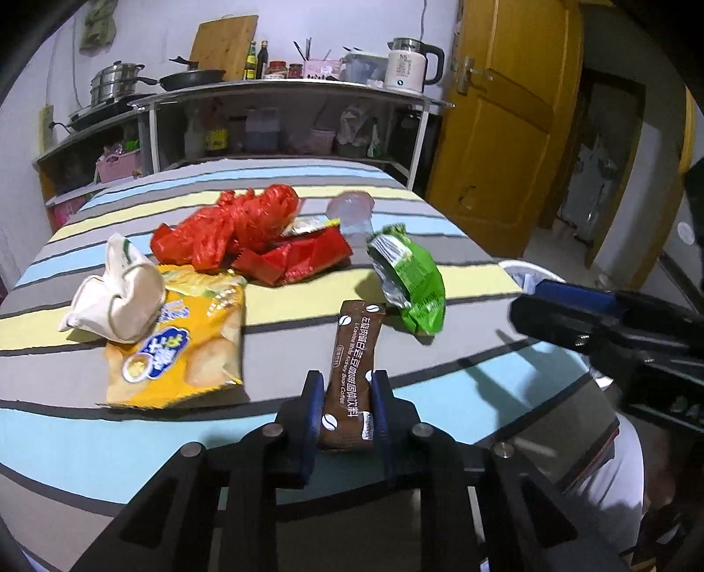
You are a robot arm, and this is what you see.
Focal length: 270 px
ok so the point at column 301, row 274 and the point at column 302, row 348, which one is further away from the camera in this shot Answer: the point at column 301, row 274
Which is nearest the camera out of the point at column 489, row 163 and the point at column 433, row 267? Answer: the point at column 433, row 267
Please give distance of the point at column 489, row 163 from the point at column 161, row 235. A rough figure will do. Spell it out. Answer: one hundred thirty-one centimetres
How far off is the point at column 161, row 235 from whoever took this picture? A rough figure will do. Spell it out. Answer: seventeen centimetres
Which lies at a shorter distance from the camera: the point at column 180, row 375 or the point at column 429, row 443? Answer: the point at column 429, row 443
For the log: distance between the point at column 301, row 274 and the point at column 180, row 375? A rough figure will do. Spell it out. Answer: eleven centimetres
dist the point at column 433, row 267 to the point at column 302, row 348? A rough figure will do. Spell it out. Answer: nine centimetres
